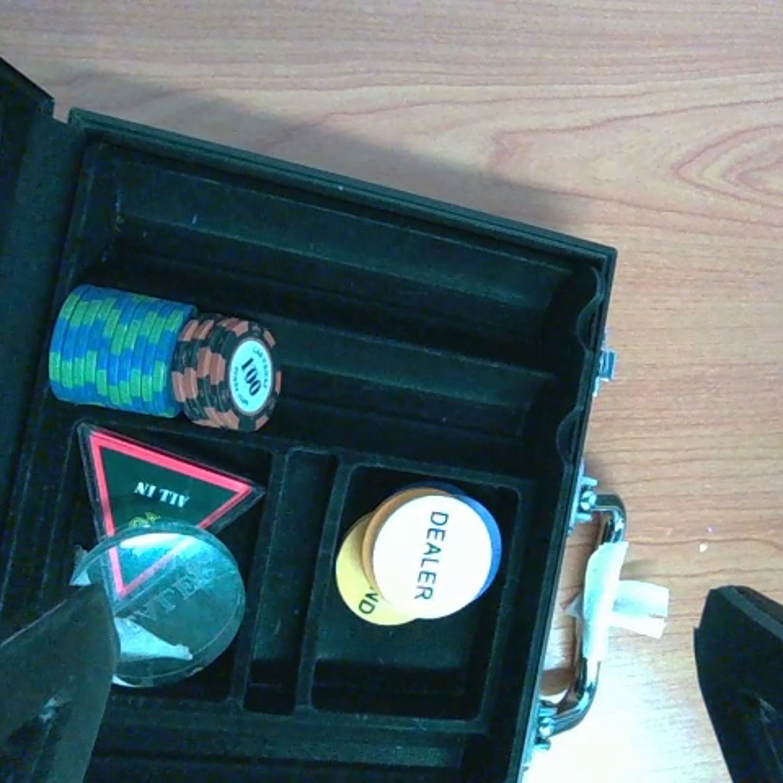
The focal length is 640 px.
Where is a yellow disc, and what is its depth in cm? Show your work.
Pixel: (359, 594)
Endpoints: (346, 536), (385, 626)
Size in pixels = sqrt((385 - 346)^2 + (626 - 536)^2) = 98 px
Real size: about 4.1 cm
Distance from the camera = focal length * real size / size in pixels = 640 * 4.1 / 98 = 26.8 cm
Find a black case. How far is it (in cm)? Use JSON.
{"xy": [437, 327], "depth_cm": 26.1}
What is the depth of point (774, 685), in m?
0.076
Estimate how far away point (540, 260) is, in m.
0.256
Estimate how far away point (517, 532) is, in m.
0.256
